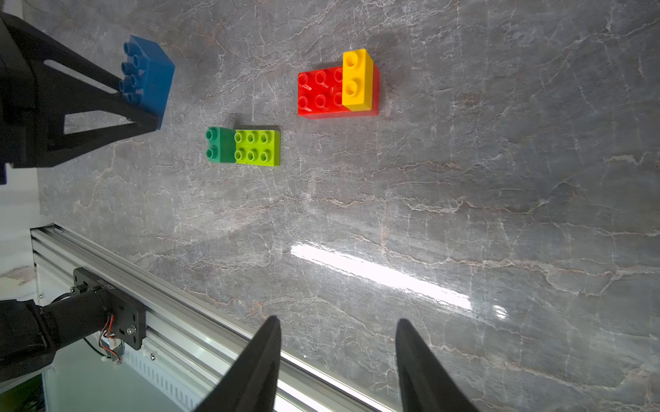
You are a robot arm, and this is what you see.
- If the robot visits the lime-green brick seen at 257,143 first and then the yellow brick seen at 358,63, which way does it travel between them, left or right?
- right
- For the lime-green brick seen at 257,143 to have a larger x coordinate than the yellow brick seen at 358,63, which way must the x-axis increase across the image: left or right?
- left
